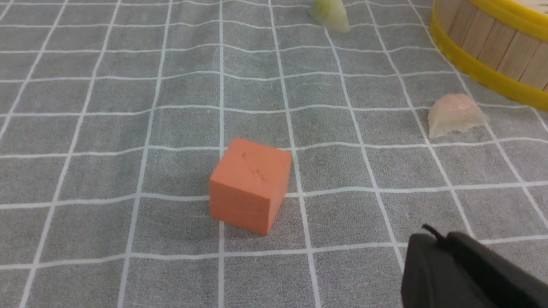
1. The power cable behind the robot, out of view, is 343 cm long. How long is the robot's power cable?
343 cm
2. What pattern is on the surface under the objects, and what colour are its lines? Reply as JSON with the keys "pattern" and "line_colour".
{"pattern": "grid", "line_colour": "white"}
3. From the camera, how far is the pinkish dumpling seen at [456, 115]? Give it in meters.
0.321
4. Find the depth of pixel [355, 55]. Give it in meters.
0.372
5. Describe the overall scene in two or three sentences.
Several small objects rest on a grey surface, including an orange block, a pale pinkish item and a greenish item near the top. Part of a round yellowish container shows in the upper right corner. A dark gripper part reaches in from the bottom right.
